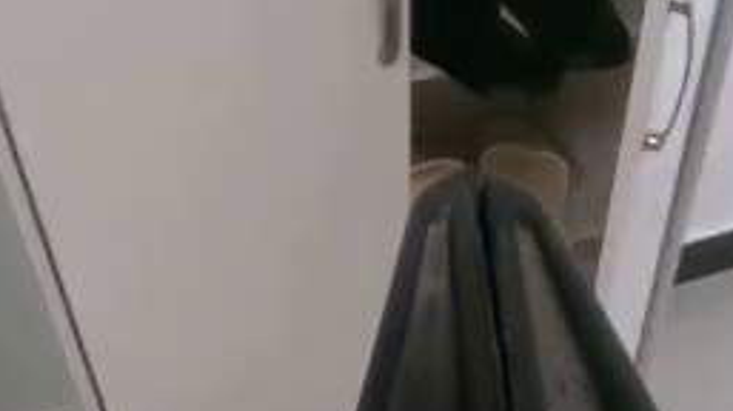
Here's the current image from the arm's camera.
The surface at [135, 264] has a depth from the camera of 55.1 centimeters.
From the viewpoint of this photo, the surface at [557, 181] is 76.4 centimeters away.
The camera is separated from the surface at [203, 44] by 48.7 centimeters.
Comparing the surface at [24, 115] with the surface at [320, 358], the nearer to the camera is the surface at [24, 115].
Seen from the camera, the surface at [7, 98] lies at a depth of 47.3 centimeters.
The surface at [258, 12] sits 48.7 centimeters from the camera.
